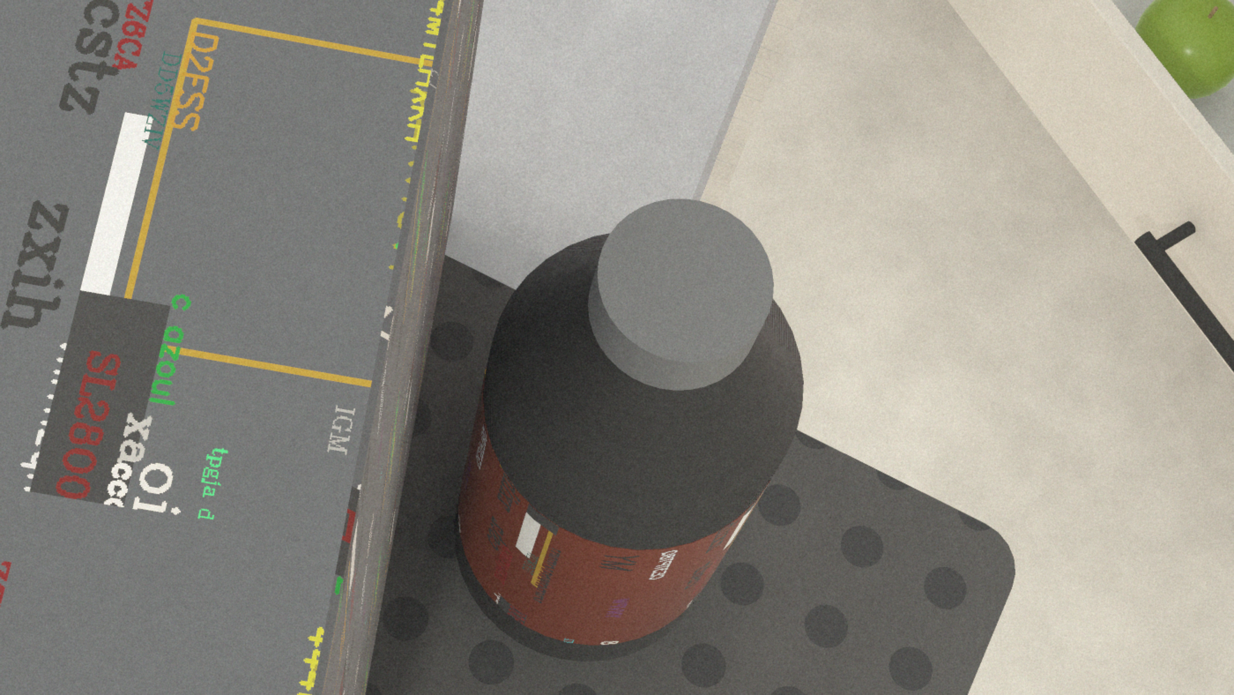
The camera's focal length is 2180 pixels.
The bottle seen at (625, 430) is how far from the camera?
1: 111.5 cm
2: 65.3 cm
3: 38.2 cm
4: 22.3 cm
3

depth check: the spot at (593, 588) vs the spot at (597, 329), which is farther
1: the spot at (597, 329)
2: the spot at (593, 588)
2

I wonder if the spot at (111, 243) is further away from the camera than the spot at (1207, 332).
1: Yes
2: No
2

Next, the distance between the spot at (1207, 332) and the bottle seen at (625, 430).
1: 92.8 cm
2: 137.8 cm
1

